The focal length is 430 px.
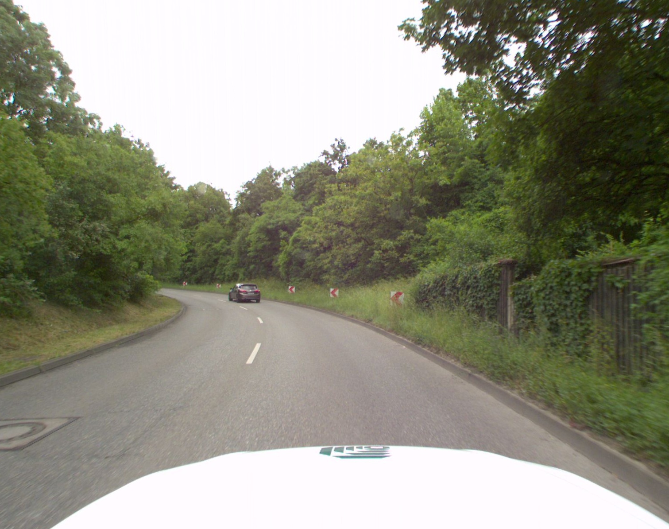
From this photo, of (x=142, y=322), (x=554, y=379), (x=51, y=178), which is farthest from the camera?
(x=142, y=322)

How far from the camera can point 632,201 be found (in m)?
8.87

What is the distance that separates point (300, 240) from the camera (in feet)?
133

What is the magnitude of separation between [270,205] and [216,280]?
1564cm

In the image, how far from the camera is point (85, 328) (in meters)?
13.0

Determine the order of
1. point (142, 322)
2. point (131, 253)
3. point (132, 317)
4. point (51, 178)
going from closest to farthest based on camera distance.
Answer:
1. point (51, 178)
2. point (131, 253)
3. point (142, 322)
4. point (132, 317)

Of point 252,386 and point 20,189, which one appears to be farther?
point 20,189

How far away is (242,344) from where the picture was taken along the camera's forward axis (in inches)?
439

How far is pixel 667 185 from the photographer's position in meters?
7.08

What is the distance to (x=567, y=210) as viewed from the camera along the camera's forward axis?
9379 mm

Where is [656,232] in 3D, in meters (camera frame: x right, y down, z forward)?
(3.10, -0.30, 4.05)

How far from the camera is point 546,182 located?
8.63 m

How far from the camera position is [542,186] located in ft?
26.5

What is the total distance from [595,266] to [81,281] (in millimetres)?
14661

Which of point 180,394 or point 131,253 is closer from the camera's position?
point 180,394

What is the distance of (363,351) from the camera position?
9.70 meters

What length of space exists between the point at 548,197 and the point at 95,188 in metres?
13.3

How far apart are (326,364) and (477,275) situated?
4.04 m

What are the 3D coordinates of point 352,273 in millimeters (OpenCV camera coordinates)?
(1194, 602, 28918)

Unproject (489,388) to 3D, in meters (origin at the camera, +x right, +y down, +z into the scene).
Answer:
(2.16, 1.70, 5.83)

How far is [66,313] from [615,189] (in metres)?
15.1

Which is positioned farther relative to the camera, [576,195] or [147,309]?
[147,309]

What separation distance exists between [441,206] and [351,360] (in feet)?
62.0
